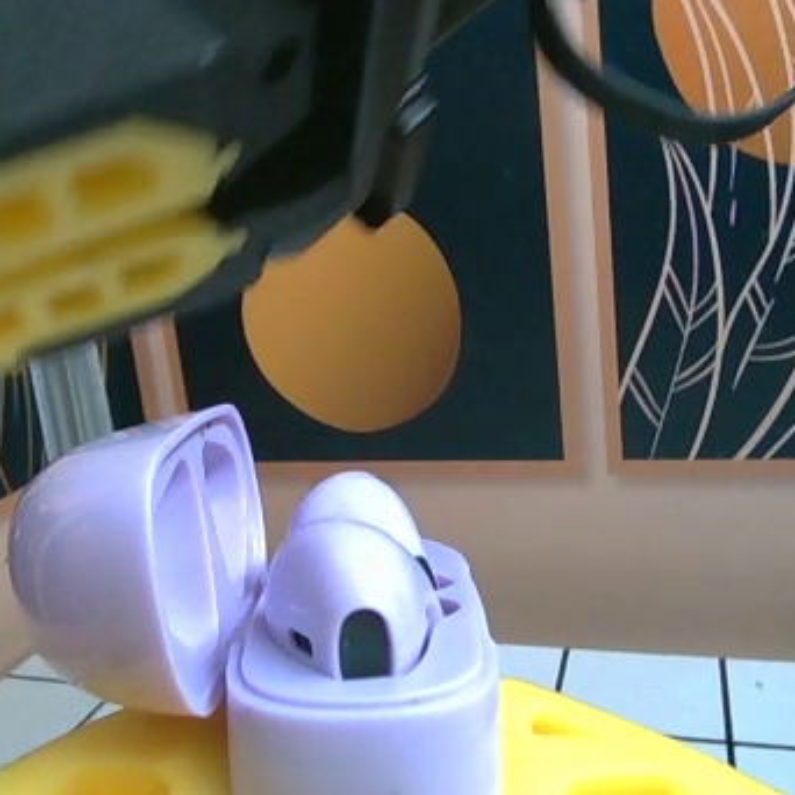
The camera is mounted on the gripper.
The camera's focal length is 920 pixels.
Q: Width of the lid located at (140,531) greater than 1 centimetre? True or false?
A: true
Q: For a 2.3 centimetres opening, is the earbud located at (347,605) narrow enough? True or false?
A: true
